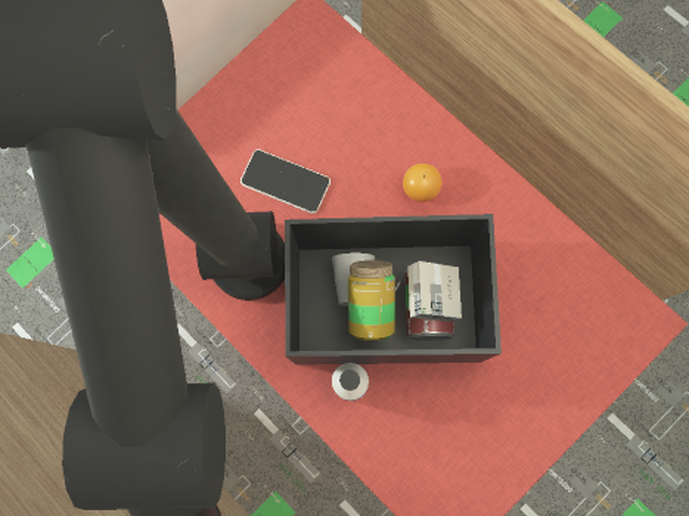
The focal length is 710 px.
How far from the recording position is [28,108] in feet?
1.37

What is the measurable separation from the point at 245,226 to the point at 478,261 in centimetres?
39.7

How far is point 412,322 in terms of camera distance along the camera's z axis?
43.78 inches

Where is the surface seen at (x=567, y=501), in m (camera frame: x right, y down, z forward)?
(0.580, 0.637, 1.869)

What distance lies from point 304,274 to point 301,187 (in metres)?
0.15

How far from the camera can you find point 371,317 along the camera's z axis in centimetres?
105.8

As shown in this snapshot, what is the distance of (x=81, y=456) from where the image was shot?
1.765ft

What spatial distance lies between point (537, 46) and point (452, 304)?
1.487ft

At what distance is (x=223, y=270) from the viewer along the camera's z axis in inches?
41.37

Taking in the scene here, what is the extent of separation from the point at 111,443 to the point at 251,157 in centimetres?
76.5

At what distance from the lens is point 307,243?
1161 millimetres

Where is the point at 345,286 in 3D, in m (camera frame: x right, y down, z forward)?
(0.002, 0.045, 1.125)

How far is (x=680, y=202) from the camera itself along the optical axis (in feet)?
3.97

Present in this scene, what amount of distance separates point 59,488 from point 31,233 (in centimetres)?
121.2

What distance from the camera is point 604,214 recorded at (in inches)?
56.80

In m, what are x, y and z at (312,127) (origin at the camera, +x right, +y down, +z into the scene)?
(-0.057, -0.228, 1.252)

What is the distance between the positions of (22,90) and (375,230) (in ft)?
2.36

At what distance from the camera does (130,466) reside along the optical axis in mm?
537
